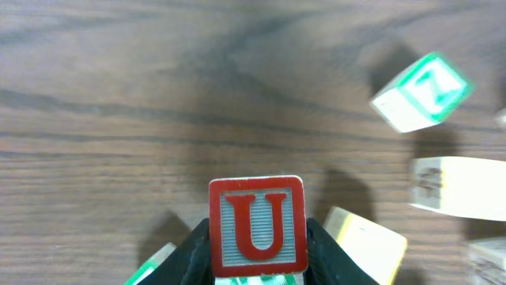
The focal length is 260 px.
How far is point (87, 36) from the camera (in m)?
0.174
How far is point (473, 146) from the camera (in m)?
0.163
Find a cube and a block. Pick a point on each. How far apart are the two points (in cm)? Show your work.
Cube: pixel (459, 183), depth ≈ 13.1 cm
Block: pixel (424, 93), depth ≈ 13.7 cm
Offset in the image plane ≈ 4.9 cm
Depth offset = 13.7 − 13.1 = 0.6 cm
Straight-line distance = √(offset in the image plane² + depth offset²) = √(4.9² + 0.6²) = 4.9 cm
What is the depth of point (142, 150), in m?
0.165
